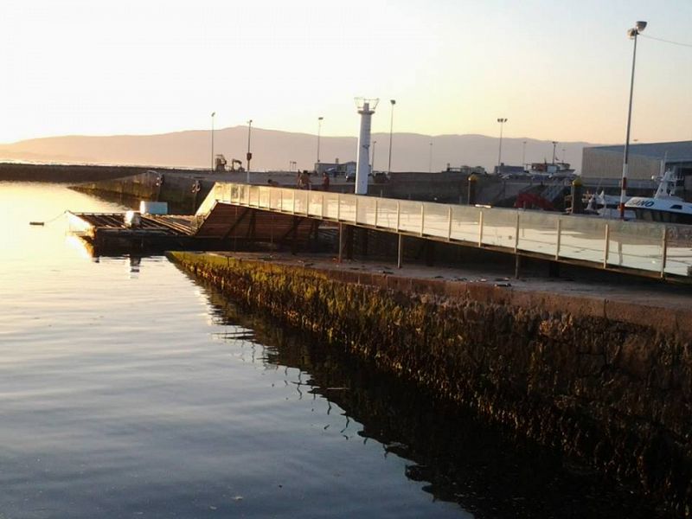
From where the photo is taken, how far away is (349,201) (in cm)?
3206

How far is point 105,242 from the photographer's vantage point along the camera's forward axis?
153 ft

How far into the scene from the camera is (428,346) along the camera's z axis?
19.2 meters

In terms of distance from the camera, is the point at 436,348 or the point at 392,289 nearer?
the point at 436,348

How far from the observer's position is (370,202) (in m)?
30.7

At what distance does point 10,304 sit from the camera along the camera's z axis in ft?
97.0

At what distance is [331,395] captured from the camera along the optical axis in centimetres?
1956

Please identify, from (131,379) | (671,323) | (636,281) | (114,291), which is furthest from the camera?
(114,291)

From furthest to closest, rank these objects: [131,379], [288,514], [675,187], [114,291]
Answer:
[675,187] → [114,291] → [131,379] → [288,514]

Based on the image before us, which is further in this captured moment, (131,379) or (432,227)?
(432,227)

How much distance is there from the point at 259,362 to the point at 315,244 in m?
19.1

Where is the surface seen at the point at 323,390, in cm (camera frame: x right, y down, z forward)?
(-46, 270, 1997)

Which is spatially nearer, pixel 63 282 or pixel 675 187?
pixel 63 282

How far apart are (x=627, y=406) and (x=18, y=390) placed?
11428 mm

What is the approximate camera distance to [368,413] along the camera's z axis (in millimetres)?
18250

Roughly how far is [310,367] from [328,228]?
20.8m

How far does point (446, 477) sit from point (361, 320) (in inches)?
334

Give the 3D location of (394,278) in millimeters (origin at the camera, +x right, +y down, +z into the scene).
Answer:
(1221, 486, 24172)

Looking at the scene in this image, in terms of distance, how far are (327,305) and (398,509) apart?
40.6ft

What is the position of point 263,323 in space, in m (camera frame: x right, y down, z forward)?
(-2.39, 1.84, 28.00)

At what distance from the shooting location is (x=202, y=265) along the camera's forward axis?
3806cm

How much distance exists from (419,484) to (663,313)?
219 inches

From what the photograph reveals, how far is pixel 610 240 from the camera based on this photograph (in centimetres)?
2119
